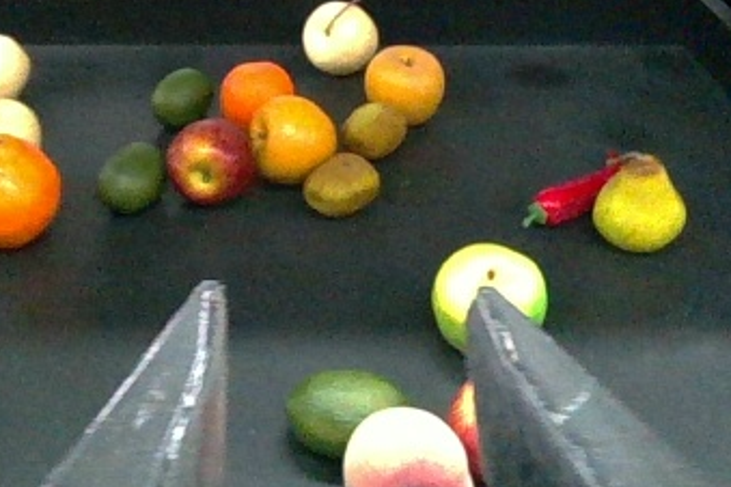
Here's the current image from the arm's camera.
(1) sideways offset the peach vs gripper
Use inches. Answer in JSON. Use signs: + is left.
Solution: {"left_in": -2.7}
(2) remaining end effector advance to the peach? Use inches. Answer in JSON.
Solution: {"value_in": 10.2}
